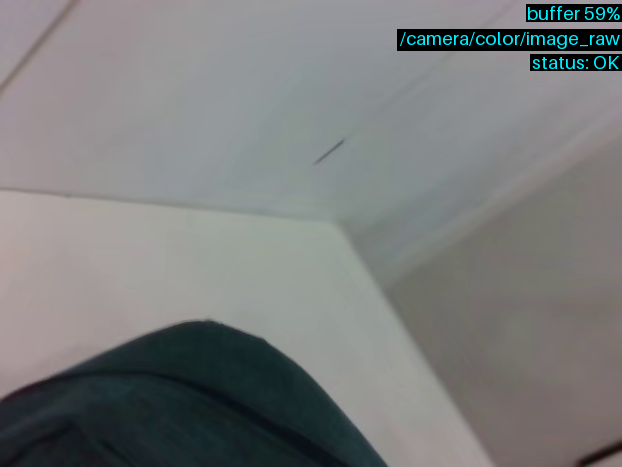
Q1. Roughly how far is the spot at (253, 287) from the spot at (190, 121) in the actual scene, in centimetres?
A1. roughly 22 cm

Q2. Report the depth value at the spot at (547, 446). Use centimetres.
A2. roughly 167 cm

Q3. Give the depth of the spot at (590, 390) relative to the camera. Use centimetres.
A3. roughly 162 cm

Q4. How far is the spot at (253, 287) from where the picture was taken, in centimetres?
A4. roughly 64 cm

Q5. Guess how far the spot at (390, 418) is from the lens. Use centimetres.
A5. roughly 71 cm

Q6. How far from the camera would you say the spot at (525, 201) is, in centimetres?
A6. roughly 165 cm

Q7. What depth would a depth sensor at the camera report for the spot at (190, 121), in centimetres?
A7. roughly 49 cm

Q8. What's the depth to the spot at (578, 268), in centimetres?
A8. roughly 161 cm

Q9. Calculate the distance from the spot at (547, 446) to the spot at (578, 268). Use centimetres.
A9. roughly 51 cm

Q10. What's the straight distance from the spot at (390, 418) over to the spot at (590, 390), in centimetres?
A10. roughly 115 cm

